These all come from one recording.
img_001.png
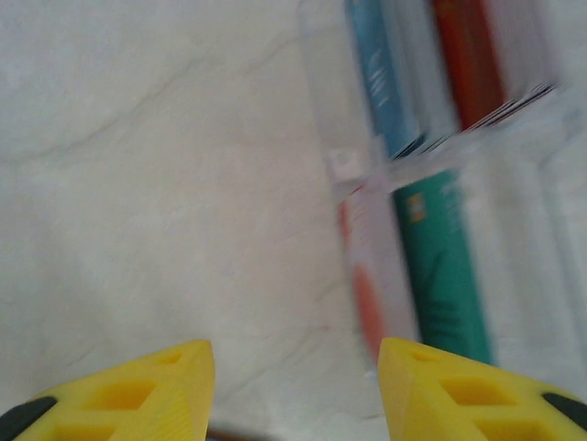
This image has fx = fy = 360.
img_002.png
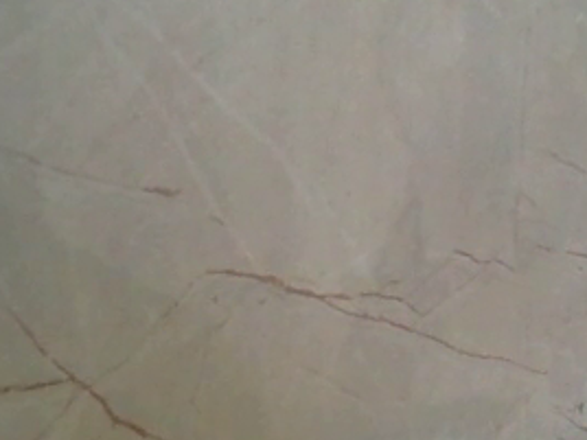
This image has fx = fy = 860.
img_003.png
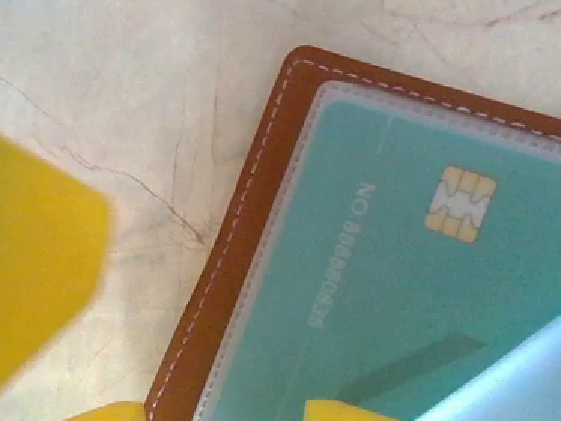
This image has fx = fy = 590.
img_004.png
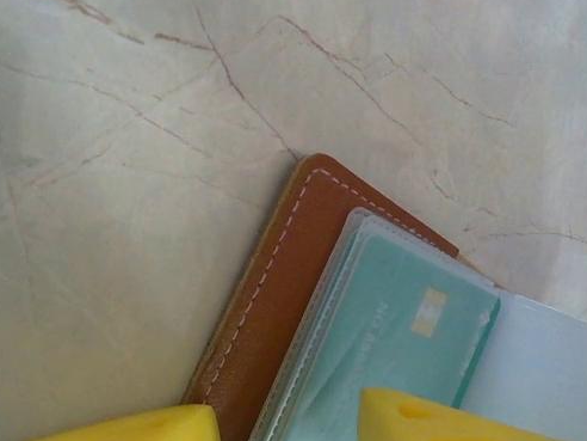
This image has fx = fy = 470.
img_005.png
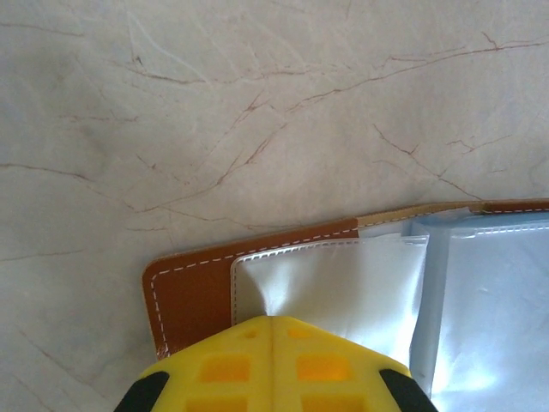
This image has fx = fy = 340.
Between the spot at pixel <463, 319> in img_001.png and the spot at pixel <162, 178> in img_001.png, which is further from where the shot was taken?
spot at pixel <162, 178> in img_001.png

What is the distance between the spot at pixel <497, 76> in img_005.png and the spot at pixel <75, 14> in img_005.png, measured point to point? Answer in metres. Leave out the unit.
0.111

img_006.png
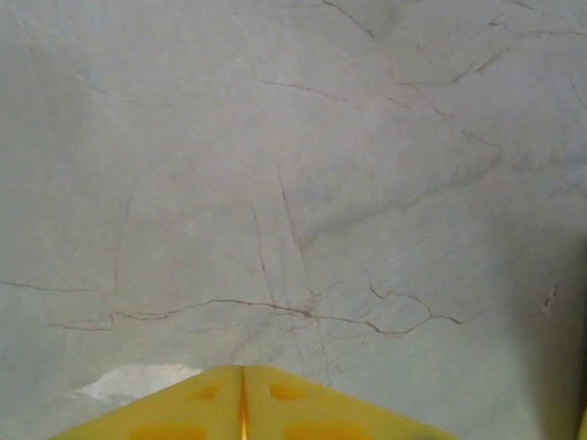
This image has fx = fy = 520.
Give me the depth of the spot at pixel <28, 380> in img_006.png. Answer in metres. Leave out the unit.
0.098

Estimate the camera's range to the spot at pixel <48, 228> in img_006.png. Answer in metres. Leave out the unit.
0.094

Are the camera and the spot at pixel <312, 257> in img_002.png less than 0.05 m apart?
no

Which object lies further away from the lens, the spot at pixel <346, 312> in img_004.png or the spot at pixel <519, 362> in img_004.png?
spot at pixel <519, 362> in img_004.png

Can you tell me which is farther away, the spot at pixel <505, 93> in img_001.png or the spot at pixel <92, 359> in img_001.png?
spot at pixel <92, 359> in img_001.png

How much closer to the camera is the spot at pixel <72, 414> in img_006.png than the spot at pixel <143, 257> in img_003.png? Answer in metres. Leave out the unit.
0.032

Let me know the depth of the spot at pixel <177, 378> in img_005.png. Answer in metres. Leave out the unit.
0.061

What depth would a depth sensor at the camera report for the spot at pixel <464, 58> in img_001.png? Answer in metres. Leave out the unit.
0.117

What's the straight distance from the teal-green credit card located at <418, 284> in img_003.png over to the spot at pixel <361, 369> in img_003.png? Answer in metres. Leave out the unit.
0.018

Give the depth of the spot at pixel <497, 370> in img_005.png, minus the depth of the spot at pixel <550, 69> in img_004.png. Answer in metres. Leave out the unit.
-0.029

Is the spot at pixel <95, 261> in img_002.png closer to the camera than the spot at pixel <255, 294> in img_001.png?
yes

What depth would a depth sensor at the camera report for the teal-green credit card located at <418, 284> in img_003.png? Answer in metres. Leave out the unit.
0.102

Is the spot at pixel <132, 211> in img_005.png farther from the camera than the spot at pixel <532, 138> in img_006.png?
no

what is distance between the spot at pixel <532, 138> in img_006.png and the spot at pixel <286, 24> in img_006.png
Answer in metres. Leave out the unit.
0.084

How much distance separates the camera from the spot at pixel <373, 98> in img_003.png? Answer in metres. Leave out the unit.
0.110

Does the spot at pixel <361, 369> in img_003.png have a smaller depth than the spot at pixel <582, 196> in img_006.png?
yes

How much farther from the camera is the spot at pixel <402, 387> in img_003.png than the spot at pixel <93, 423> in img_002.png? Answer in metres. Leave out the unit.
0.028

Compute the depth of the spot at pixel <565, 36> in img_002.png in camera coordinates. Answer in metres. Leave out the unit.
0.091

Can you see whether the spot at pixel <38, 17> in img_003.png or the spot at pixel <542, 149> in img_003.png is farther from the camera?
spot at pixel <38, 17> in img_003.png

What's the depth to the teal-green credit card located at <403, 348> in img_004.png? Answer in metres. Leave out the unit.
0.114

